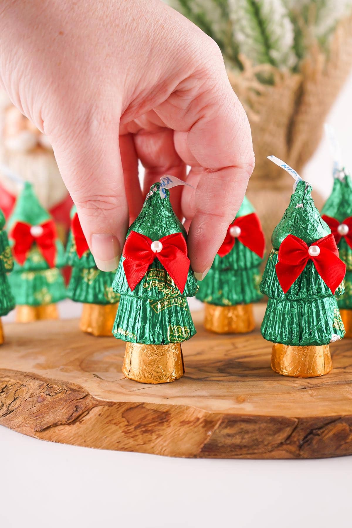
Prompt: From this photo, how wide is the foil christmas tree @ column 155, row 292? Tell me briefly.
Response: About 29 millimeters across.

Prompt: In the real world, how wide is the red satin bow @ column 301, row 257? Answer in a sentence.
Response: My estimate is 24 millimeters.

Prompt: How long is the gold foil wrapped candy @ column 153, row 363 from one end to the other? Tell me briefly.
Response: Maybe 22 millimeters.

Prompt: Determine the length of the foil christmas tree @ column 155, row 292. Tell me briefly.
Response: Looks like 72 millimeters.

